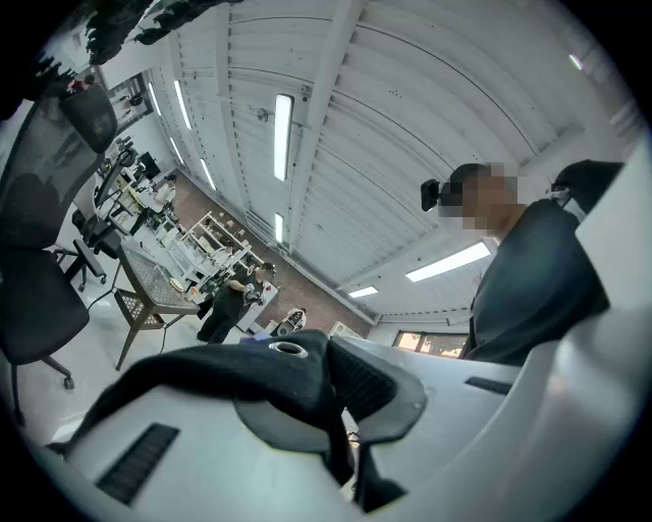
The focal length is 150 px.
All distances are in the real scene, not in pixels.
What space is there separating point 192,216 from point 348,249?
5.425 metres

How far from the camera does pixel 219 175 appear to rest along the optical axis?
405.5 centimetres

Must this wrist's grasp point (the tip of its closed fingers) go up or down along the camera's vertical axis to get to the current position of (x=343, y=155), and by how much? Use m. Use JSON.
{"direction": "up", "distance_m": 1.401}

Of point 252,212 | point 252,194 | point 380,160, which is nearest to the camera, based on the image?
point 380,160

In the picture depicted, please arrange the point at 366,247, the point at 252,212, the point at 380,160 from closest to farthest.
the point at 380,160, the point at 366,247, the point at 252,212

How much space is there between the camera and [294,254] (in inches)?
203.01

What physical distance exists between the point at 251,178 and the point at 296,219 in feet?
5.380

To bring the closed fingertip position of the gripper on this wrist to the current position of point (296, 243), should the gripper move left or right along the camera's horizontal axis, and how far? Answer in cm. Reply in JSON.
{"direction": "left", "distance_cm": 89.5}

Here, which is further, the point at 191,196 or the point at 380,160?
the point at 191,196

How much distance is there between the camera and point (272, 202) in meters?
3.654

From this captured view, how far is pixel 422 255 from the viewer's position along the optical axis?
7.163 ft

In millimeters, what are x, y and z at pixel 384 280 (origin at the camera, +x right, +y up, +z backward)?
(1378, -473, -3430)

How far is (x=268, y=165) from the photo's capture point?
266.5 centimetres

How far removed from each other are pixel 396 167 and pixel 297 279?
4.194m

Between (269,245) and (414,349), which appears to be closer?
(414,349)

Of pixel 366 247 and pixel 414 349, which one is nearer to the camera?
pixel 366 247

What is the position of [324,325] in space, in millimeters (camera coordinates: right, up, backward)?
(-29, -2074, -4668)

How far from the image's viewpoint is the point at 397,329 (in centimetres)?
413.9

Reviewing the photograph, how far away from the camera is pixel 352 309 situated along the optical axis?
4975 millimetres

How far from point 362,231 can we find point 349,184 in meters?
0.910

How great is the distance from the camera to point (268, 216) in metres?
4.388

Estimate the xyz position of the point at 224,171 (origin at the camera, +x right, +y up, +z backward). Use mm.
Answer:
(-2972, 2627, -3693)

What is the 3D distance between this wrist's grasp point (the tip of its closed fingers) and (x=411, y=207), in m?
2.094

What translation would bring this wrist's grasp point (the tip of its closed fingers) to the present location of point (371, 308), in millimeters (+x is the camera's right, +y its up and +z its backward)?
(1621, -1645, -5088)

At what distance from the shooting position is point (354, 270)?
396.0cm

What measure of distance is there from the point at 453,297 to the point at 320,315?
144.35 inches

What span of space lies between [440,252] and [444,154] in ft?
4.387
